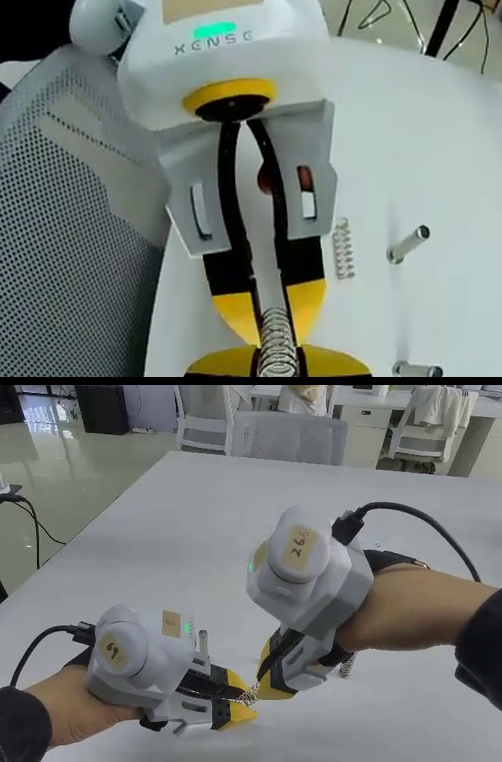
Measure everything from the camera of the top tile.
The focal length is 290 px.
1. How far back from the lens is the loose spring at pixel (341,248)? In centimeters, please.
Roughly 23.3 cm
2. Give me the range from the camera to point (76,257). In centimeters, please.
Roughly 19.5 cm
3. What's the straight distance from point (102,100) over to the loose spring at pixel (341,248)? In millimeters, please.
Roughly 248 mm
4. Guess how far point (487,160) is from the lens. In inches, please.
Roughly 11.1 in
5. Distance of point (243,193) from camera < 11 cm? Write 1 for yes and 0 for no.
0
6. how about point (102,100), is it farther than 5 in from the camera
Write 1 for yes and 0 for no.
1
